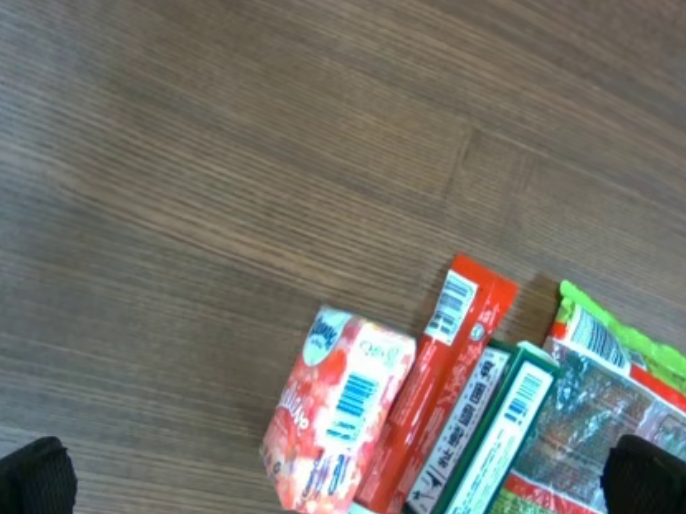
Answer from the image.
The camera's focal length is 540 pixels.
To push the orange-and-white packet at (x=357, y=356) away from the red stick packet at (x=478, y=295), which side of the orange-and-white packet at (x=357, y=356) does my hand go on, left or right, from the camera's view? Right
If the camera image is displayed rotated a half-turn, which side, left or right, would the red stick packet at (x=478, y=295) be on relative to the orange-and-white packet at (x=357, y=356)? Left
